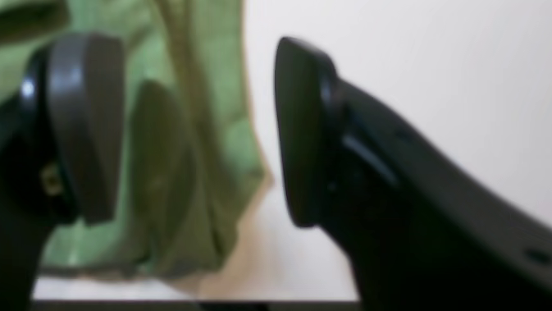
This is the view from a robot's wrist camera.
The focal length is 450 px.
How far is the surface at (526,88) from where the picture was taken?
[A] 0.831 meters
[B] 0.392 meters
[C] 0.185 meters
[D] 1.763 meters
C
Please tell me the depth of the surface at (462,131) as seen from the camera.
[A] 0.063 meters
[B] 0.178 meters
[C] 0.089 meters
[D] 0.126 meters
B
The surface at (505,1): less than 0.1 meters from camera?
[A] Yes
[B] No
B
